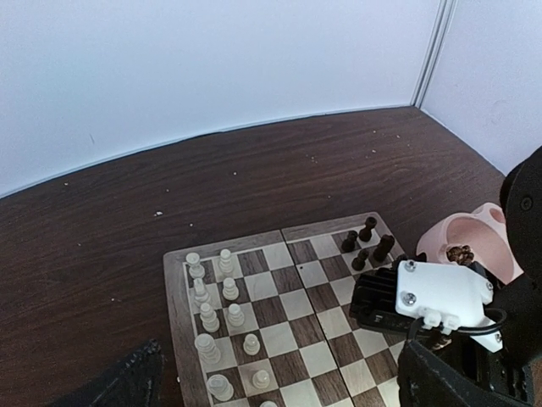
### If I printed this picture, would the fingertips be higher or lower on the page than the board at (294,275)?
Lower.

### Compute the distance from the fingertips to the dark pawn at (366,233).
27.1 centimeters.

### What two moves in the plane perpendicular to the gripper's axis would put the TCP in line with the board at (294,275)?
1.4 centimeters to the right and 10.2 centimeters down.

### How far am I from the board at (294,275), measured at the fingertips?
21.2 centimeters.

